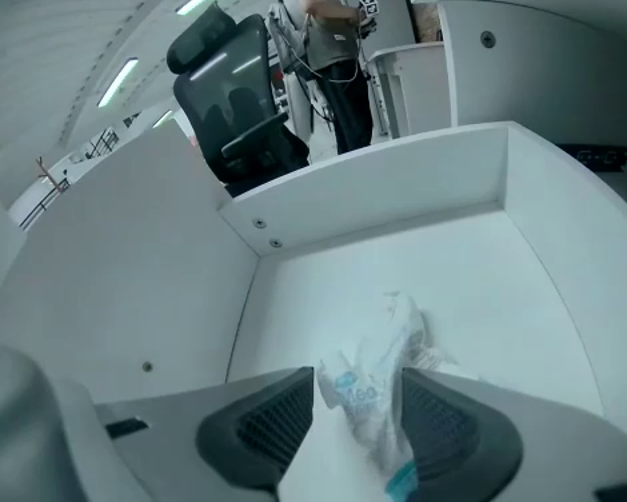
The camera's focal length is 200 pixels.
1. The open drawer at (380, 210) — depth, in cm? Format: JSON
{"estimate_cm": 18.7}
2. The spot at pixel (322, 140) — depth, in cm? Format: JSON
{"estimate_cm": 238.0}
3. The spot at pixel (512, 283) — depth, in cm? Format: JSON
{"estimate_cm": 10.1}
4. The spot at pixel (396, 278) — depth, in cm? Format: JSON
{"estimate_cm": 15.4}
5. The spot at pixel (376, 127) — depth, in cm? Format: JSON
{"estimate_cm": 202.2}
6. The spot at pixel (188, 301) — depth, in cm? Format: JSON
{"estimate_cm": 16.5}
